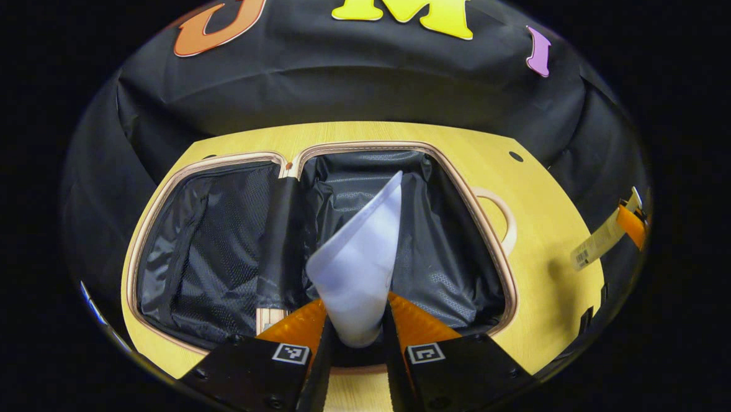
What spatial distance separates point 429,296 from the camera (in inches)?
7.54

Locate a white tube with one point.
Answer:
(359,265)

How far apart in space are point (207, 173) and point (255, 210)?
0.151 meters

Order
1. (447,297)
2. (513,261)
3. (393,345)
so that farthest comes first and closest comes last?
(513,261), (447,297), (393,345)

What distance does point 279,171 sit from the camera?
0.251 meters

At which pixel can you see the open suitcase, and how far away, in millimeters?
[451,259], 217 millimeters

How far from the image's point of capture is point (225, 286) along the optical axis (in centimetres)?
15.3

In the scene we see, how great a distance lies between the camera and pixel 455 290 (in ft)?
0.631

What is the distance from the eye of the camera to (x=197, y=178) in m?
0.246

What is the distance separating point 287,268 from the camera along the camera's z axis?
0.153 metres

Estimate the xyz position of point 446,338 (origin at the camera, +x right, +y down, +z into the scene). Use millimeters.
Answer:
(39, 72, 68)

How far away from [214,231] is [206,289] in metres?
0.085

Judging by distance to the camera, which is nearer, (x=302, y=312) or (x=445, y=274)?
(x=302, y=312)

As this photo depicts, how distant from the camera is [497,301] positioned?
14.6 centimetres

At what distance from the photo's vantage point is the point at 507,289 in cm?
13.9

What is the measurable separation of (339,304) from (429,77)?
1.663 ft

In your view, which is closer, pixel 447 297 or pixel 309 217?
pixel 447 297

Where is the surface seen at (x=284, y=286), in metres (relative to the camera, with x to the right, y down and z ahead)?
(-0.066, 0.074, 0.139)

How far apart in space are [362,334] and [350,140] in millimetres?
396
